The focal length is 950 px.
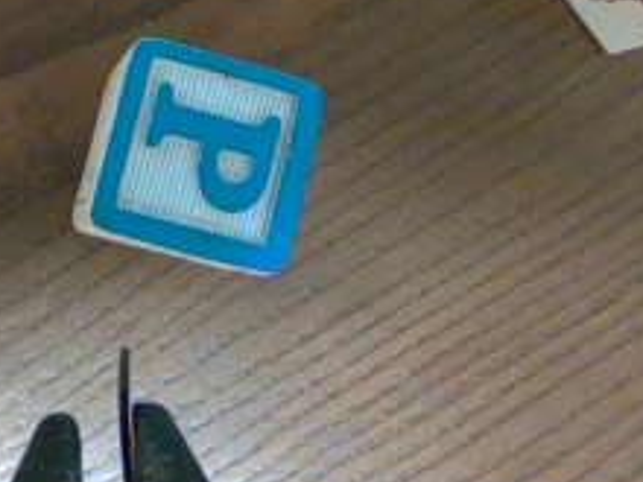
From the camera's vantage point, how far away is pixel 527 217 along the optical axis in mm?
189

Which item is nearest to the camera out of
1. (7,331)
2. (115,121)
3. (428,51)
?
(115,121)

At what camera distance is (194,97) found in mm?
137

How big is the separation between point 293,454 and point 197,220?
0.183 feet

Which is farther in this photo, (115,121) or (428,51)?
(428,51)

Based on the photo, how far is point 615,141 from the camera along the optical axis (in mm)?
195

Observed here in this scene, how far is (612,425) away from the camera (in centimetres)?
19.3

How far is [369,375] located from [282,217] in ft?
0.158

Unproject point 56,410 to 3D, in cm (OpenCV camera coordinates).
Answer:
(-4.5, 2.9, 16.0)

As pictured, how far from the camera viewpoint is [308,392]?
0.175 m

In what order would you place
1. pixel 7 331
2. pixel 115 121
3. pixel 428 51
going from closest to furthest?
pixel 115 121 < pixel 7 331 < pixel 428 51

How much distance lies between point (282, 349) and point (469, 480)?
41 mm

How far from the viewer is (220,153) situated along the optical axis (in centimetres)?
13.8

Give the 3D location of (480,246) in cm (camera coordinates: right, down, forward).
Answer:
(2.7, 0.1, 18.6)

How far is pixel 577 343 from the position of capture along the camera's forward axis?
19.1 centimetres

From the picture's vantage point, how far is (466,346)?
0.605 feet

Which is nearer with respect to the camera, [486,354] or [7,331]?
[7,331]

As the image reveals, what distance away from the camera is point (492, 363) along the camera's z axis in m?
0.186

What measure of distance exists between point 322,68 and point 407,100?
0.017 metres

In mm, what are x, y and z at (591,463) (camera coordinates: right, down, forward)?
(46, 39, 192)

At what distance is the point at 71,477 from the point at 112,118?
0.068 metres

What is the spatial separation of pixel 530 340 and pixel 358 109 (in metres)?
0.052
